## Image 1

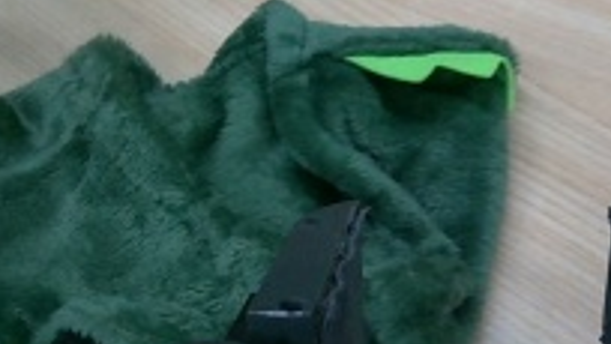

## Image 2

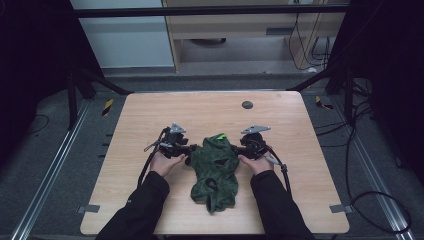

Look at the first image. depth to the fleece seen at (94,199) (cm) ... 17.5
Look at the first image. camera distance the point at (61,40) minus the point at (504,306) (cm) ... 9.7
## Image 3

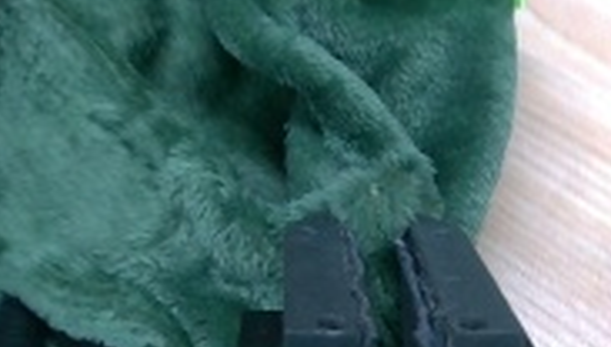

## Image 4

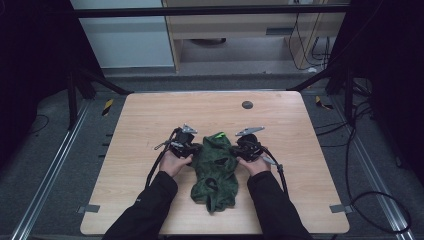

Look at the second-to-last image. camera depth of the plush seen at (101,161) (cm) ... 13.3
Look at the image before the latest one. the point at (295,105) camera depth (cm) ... 13.0
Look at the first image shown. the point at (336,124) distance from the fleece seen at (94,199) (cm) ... 6.4
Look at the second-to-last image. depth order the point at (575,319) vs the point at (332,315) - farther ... point at (575,319)
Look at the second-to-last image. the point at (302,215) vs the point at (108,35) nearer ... point at (302,215)
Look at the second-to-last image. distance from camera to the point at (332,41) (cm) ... 13.8
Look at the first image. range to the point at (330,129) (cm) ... 16.1
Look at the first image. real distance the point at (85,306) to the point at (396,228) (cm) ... 6.8
